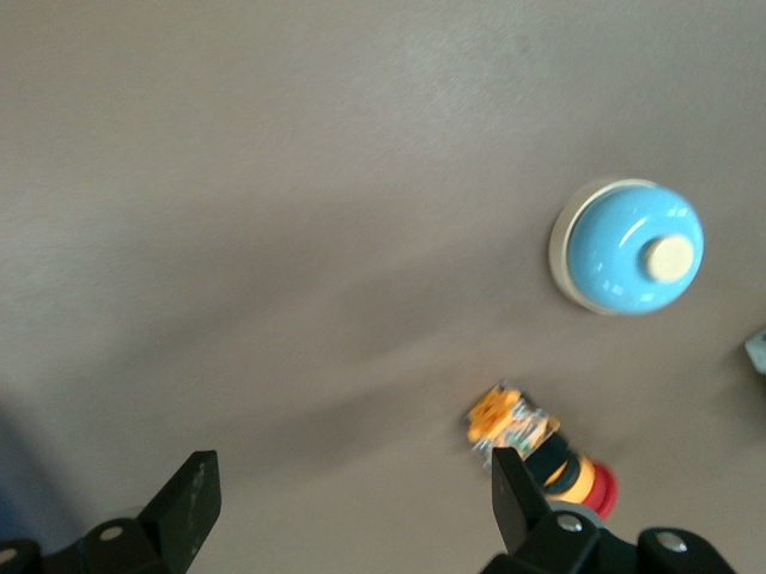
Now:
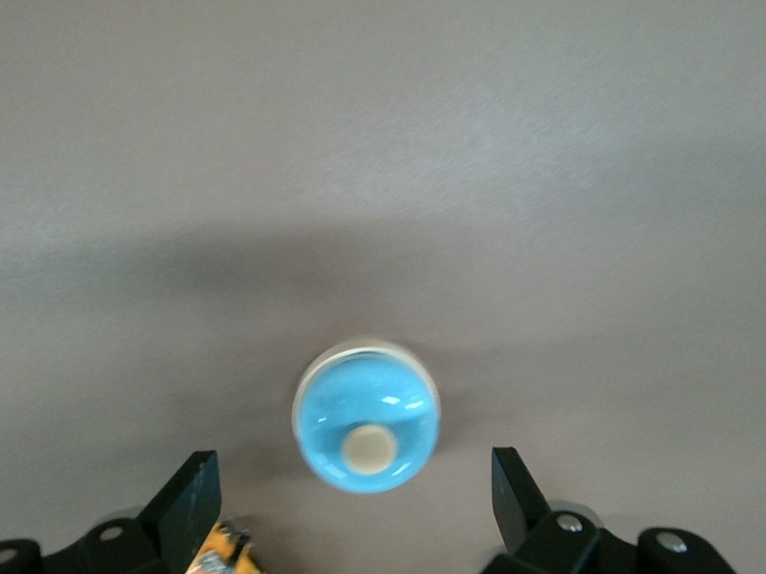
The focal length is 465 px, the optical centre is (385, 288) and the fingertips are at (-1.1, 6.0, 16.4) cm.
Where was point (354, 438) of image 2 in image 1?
[656, 254]
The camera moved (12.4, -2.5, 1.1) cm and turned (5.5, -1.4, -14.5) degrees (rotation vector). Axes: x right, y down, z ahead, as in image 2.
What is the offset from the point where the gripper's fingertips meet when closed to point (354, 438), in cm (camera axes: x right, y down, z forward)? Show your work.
In image 1: (656, 254)
Lens distortion: small
With the camera's turn undone = (656, 254) rotated by (-5.5, 1.4, 14.5) degrees = (667, 370)
Shift in x = 667 − 354 = 313 px
Pixels from centre = 667 − 385 = 282 px
Depth = (focal length × move right − pixels from centre × move ahead) / shift = (465 × 12.4 − 282 × 1.1) / 313 = (5766 − 310.2) / 313 = 5455.8 / 313 = 17.4 cm
Right of the camera = (x − centre x) × depth / focal length = (354 − 385) × 17.4 / 465 = -1.2 cm
Down from the camera = (y − centre y) × depth / focal length = (438 − 288) × 17.4 / 465 = 5.6 cm
From the fingertips = (right, down, depth) − fingertips = (-1.2, 5.6, 17.4) − (-1.1, 6.0, 16.4) = (-0.1, -0.4, 1.0) cm
Would the fingertips close on that exact spot? maybe
